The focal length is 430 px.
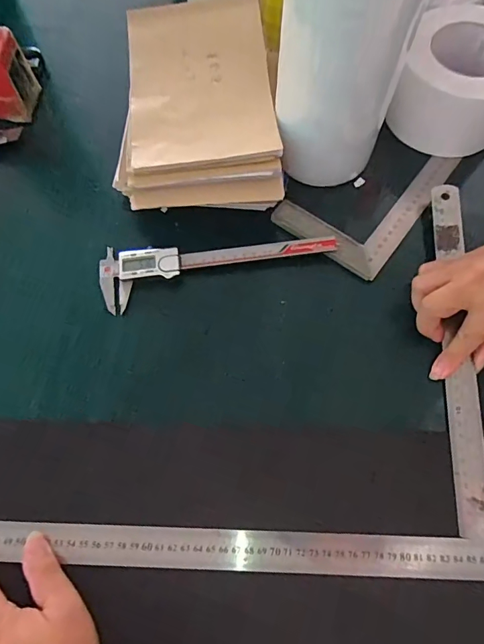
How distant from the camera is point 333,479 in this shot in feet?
1.178

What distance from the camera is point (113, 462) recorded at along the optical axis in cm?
35.7

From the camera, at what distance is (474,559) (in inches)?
12.87

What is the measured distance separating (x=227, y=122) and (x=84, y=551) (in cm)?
40.6

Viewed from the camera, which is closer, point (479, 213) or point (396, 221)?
point (396, 221)

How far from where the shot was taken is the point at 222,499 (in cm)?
35.0

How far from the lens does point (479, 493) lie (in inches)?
13.53

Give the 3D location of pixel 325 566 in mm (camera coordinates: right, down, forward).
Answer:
(64, 187, 328)

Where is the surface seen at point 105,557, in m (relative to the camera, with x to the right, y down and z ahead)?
(-0.106, 0.184, 0.333)

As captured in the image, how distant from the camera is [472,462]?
13.85 inches

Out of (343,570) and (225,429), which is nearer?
(343,570)

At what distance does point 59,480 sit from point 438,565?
0.307 metres

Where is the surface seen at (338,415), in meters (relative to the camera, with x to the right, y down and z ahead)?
(0.087, 0.085, 0.389)

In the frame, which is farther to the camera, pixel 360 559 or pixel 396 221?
pixel 396 221

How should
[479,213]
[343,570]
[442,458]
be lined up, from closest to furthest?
[343,570]
[442,458]
[479,213]

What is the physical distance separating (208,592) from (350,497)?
0.468 feet

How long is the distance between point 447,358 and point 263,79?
1.088ft

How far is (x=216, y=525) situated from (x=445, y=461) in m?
0.197

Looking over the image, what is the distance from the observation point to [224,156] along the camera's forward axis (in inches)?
15.95

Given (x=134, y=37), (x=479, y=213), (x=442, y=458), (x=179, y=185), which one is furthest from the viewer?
(x=479, y=213)

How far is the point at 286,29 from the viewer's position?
13.44 inches

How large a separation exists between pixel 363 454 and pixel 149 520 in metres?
0.186

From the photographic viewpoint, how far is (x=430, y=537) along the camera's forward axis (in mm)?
335
